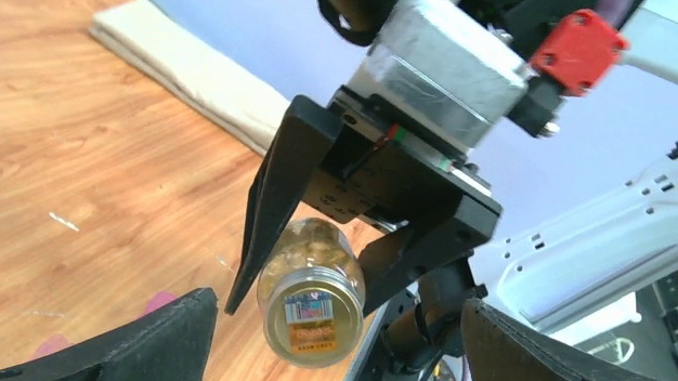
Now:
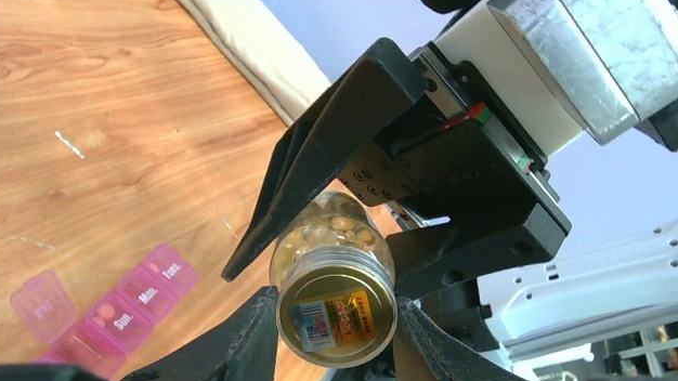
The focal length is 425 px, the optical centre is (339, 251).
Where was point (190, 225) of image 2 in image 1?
[186, 270]
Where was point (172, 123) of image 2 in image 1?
[155, 182]
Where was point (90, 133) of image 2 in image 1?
[81, 207]
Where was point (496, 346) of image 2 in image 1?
hidden
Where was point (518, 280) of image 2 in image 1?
[507, 255]
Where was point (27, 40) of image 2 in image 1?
[13, 140]
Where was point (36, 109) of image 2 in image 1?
[29, 198]
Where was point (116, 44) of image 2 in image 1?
[92, 124]
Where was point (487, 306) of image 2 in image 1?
[482, 286]
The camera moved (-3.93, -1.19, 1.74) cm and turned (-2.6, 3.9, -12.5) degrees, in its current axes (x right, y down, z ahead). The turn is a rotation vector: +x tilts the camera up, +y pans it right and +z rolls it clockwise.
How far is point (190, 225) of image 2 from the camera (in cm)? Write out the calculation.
Same point in image 1: (186, 270)
Lens distortion: small
With the camera's turn undone = (186, 270) rotated by (2.6, -3.9, 12.5) degrees = (154, 213)
Shift in x = 154 - 190 = -36 px
Pixels from centre = 154 - 339 = -185 px
Depth = (focal length · move right - pixels from centre · move ahead) / shift = (425 · (-3.93) - (-185) · 1.74) / (-36) = (-1670.25 - (-321.9)) / (-36) = -1348.35 / (-36) = 37.5 cm
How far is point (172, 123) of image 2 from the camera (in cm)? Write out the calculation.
Same point in image 1: (155, 182)
Lens distortion: small
With the camera's turn undone = (155, 182) rotated by (2.6, -3.9, 12.5) degrees = (140, 116)
Shift in x = 140 - 172 = -32 px
Pixels from centre = 140 - 339 = -199 px
Depth = (focal length · move right - pixels from centre · move ahead) / shift = (425 · (-3.93) - (-199) · 1.74) / (-32) = (-1670.25 - (-346.26)) / (-32) = -1323.99 / (-32) = 41.4 cm
